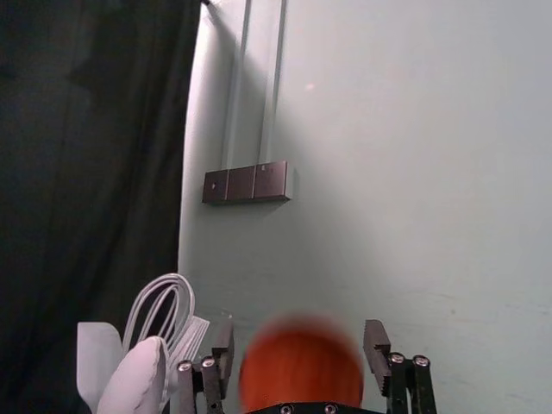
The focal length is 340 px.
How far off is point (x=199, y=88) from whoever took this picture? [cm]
108.6
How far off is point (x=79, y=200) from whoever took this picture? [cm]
80.2
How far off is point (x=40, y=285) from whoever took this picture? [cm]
73.5
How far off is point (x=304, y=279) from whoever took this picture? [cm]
75.9
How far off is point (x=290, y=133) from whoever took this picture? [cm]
87.1
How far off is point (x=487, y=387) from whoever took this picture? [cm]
54.8
